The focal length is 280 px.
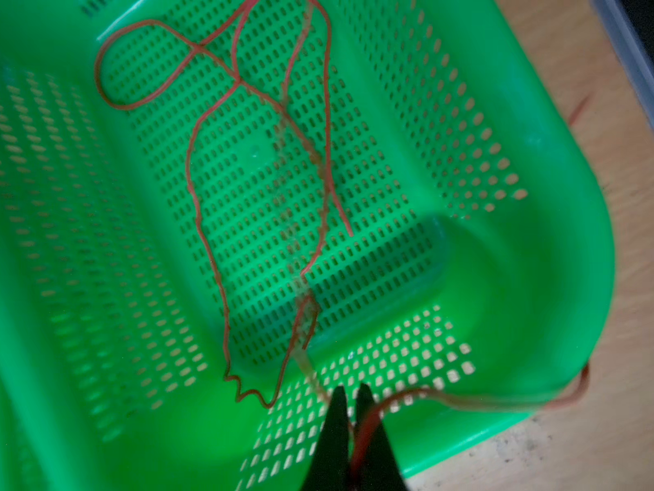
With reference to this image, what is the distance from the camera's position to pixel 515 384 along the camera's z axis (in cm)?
9.9

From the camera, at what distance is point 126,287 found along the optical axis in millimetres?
198

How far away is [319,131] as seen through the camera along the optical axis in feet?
0.676

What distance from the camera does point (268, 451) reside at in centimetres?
14.8

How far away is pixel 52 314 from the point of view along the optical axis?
162mm

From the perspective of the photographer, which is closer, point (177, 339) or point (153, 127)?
point (177, 339)

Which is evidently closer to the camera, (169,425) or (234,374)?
(169,425)

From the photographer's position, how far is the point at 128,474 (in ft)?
0.489

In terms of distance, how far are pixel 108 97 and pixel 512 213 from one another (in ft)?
1.028

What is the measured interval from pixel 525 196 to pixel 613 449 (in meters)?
0.198

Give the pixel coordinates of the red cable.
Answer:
(479, 404)

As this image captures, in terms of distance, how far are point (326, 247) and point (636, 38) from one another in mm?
256

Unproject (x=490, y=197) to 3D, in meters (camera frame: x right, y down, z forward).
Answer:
(0.080, -0.022, 0.127)

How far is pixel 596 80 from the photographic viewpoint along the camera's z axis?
17.1 cm

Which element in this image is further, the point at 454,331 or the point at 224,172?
the point at 224,172

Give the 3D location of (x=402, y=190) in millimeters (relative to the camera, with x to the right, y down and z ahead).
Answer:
(55, -37, 192)

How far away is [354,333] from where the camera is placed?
197 mm

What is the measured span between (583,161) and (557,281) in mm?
43
